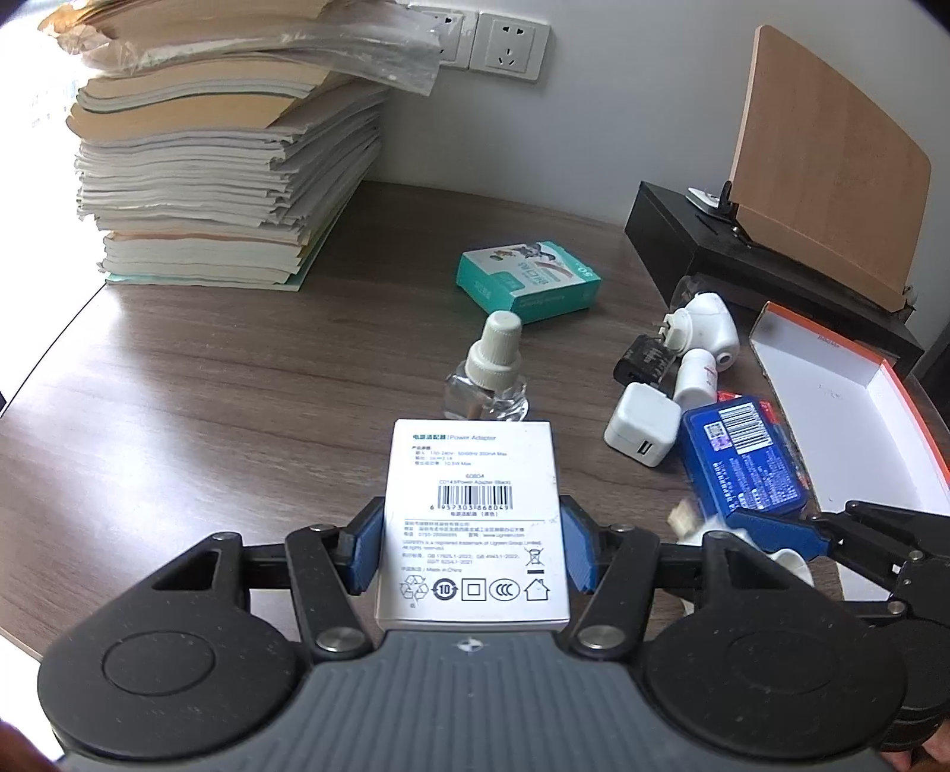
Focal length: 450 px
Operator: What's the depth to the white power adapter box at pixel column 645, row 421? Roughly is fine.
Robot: around 10 inches
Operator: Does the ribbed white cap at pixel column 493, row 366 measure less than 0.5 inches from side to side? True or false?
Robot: false
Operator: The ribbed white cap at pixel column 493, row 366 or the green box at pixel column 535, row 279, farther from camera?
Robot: the green box
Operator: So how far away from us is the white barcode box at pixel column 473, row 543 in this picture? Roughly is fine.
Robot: around 5 inches
